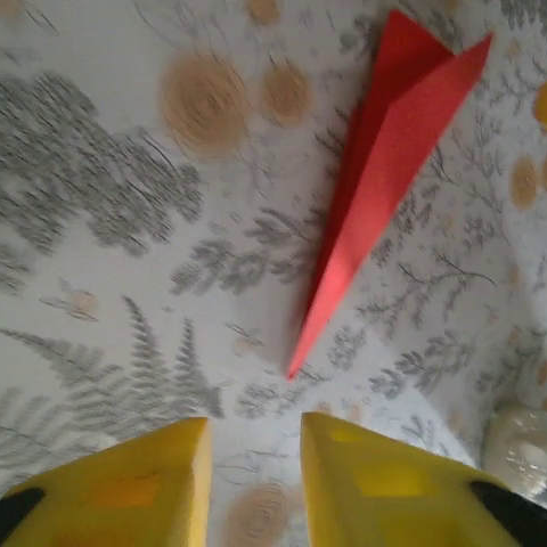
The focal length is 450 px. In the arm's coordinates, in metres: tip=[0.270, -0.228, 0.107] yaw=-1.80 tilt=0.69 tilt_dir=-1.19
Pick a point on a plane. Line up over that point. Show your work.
Plane: at (381, 171)
Spot straight below the gripper: (118, 350)
Error right in the image ≈ 0.122 m
Error up in the image ≈ 0.074 m
Image right, in the arm's axes = (cos(yaw), sin(yaw)) = (cos(-1.80), sin(-1.80)) = (-0.227, -0.974)
Image up, in the arm's axes = (-sin(yaw), cos(yaw)) = (0.974, -0.227)
Move = error right × image right + error up × image up = 0.122 × (-0.227, -0.974) + 0.074 × (0.974, -0.227) = (0.044, -0.136) m
Target = tip + move = (0.270, -0.228) + (0.044, -0.136) = (0.314, -0.364) m
Length of the move = √(0.044² + (-0.136)²) = 0.143 m
Lined up before the move (within 0.02 m)? 0.143 ≥ 0.02, so no
